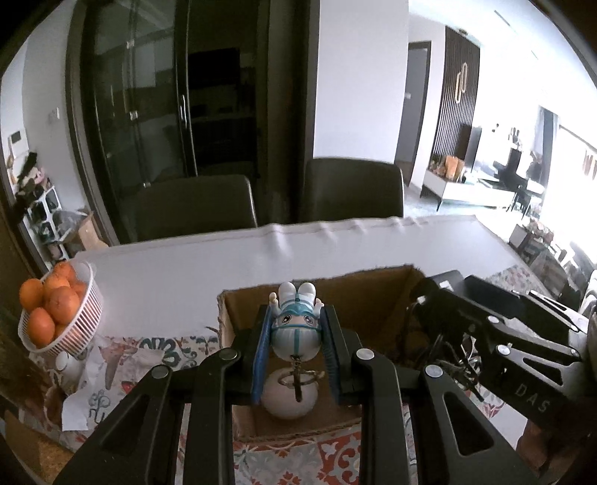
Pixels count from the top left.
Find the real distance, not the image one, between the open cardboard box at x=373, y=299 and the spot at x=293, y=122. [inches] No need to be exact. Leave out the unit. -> 55
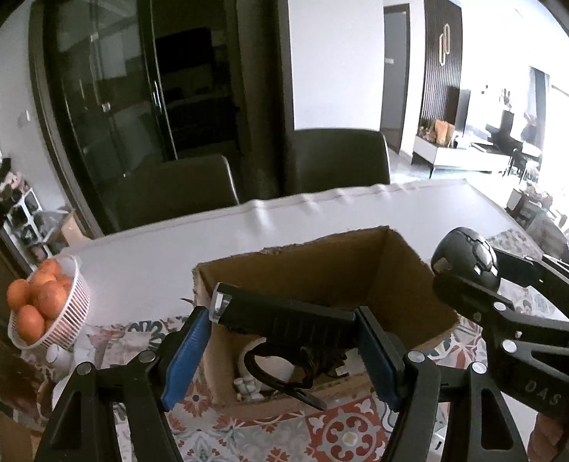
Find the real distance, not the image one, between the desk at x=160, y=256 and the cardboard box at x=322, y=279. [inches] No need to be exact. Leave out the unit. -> 14
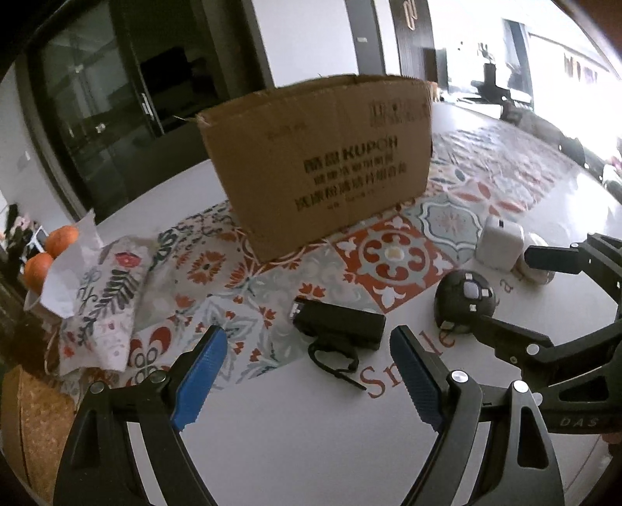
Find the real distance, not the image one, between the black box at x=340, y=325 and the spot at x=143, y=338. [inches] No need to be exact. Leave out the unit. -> 8
